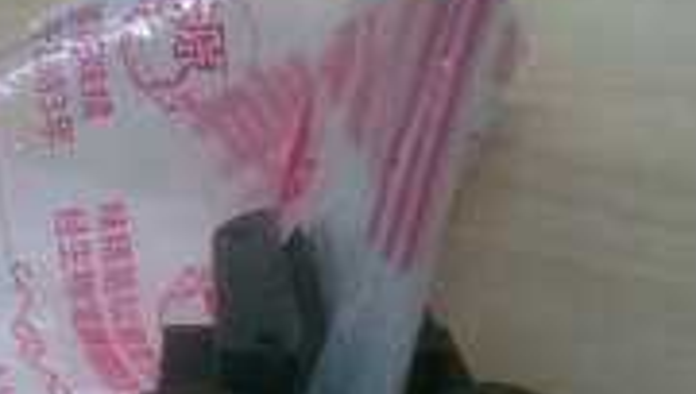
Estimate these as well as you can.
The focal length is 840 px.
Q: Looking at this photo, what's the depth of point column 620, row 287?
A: 135 millimeters.
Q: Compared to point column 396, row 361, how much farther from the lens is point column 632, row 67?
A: 85 millimeters.
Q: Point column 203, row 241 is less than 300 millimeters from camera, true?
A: Yes.
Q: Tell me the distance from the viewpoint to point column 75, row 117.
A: 153 millimeters.
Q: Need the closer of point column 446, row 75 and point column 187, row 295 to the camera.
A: Point column 446, row 75.
